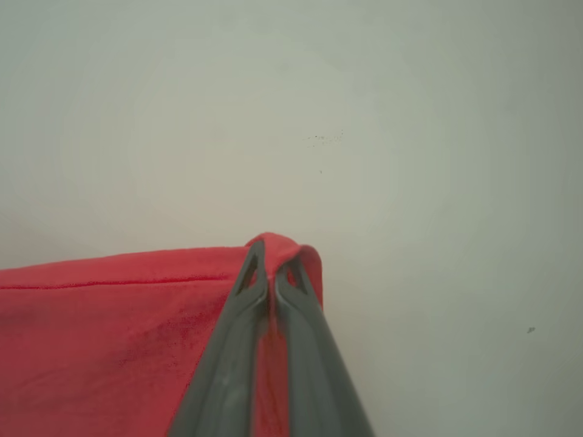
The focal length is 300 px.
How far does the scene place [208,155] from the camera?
0.877ft

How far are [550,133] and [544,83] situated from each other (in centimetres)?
3.5

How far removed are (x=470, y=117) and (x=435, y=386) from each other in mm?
226

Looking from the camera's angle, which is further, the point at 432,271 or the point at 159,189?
the point at 159,189

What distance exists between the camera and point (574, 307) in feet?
0.750

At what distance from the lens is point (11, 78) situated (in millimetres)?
314

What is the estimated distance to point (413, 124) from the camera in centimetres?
22.5

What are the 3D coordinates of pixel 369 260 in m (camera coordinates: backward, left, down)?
(-0.247, -0.065, 0.035)

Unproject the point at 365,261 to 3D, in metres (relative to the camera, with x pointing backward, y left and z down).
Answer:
(-0.248, -0.061, 0.036)

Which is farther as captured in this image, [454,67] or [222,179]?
[222,179]

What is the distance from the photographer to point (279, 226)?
254mm

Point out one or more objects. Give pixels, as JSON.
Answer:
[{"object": "garment", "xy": [76, 328]}]

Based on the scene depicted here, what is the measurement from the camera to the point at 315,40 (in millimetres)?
226

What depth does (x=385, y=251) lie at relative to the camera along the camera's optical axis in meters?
0.243

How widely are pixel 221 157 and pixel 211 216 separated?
5.2 centimetres

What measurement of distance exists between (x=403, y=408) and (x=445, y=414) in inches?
1.49

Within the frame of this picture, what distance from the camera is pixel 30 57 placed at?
0.306 m

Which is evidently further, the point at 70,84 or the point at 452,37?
the point at 70,84
